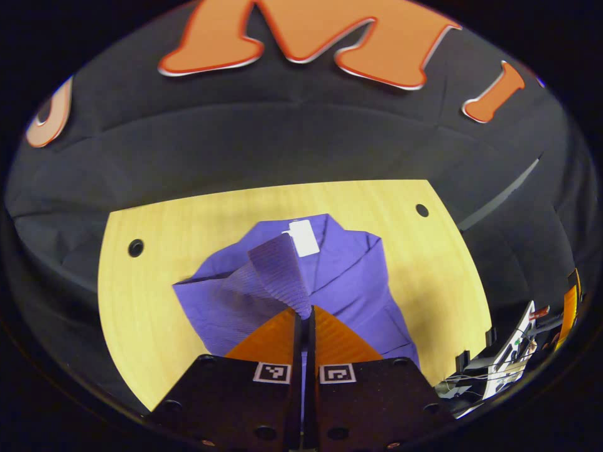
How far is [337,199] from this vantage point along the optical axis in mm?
567

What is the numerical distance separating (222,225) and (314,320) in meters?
0.432

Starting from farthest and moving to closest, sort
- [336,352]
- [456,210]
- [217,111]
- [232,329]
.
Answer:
1. [456,210]
2. [232,329]
3. [217,111]
4. [336,352]

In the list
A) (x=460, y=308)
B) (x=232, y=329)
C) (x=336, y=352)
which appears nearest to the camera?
(x=336, y=352)

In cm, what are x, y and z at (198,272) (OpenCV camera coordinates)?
(-23.5, 12.0, 40.5)

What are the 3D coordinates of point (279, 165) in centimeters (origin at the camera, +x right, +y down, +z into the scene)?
(-5.3, -16.3, 45.4)

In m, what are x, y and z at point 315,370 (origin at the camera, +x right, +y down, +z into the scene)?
(0.006, 0.071, 0.065)

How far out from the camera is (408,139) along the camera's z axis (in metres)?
0.395

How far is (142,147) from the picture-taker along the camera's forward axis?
0.859 feet

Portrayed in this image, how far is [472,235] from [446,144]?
67.3 centimetres

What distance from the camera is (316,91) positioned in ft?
0.809

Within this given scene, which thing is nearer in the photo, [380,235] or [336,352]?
[336,352]

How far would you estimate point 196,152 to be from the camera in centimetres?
33.3

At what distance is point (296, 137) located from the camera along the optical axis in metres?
0.356

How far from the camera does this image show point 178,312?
1.141 feet

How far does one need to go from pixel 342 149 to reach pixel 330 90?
0.189m

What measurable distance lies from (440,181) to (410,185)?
119mm

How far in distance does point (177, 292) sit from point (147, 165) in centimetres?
32.1

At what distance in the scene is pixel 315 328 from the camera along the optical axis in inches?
4.23

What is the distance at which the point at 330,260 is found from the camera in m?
0.458

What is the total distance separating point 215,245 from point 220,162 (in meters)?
0.223

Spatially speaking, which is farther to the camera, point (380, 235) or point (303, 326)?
point (380, 235)
